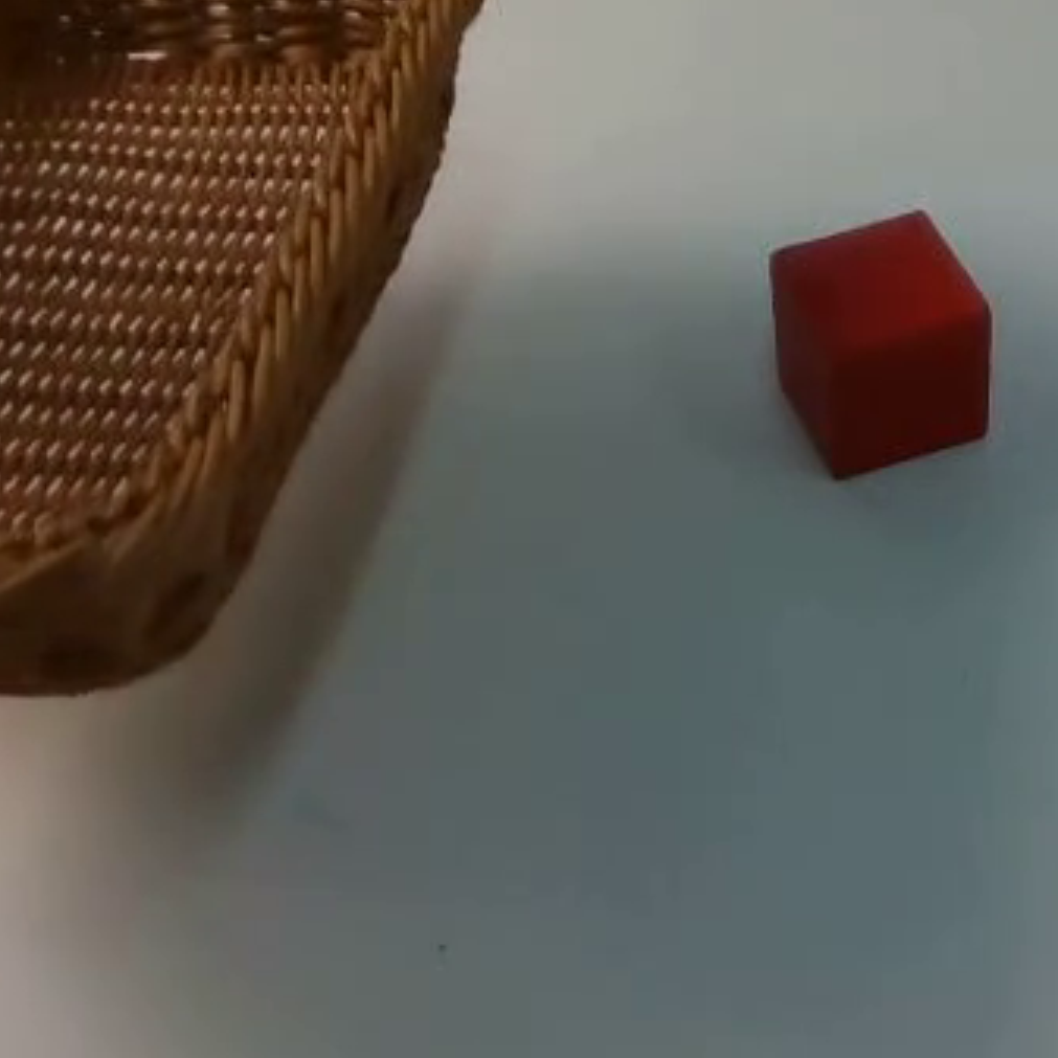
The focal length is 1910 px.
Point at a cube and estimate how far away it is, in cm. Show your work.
Position in the image: (877, 337)
Endpoints: (852, 231), (916, 458)
Size in pixels = √((916 − 852)² + (458 − 231)²) = 236 px
Physical size ≈ 6.8 cm
Distance from the camera = focal length × physical size / size in pixels = 1910 × 6.8 / 236 = 55.0 cm
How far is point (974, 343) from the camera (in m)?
0.536
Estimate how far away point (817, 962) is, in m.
0.450
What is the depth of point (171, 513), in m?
0.385
